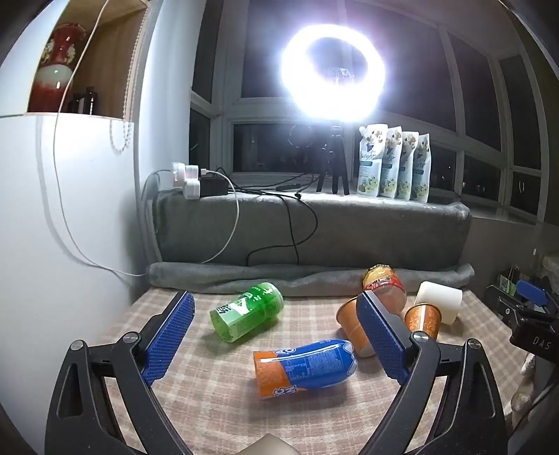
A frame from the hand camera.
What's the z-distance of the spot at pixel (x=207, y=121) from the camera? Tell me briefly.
About 100.2 cm.

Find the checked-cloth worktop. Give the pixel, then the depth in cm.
(x=209, y=403), 19.8 cm

